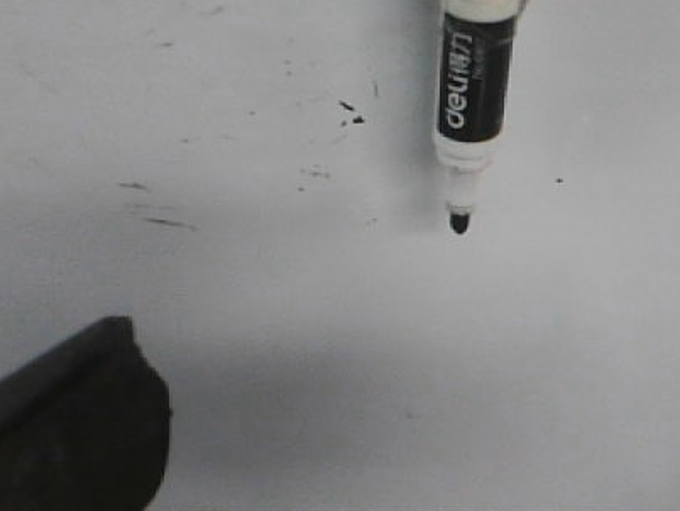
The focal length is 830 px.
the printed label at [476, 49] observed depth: 6.7 inches
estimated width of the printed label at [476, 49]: 0.6 inches
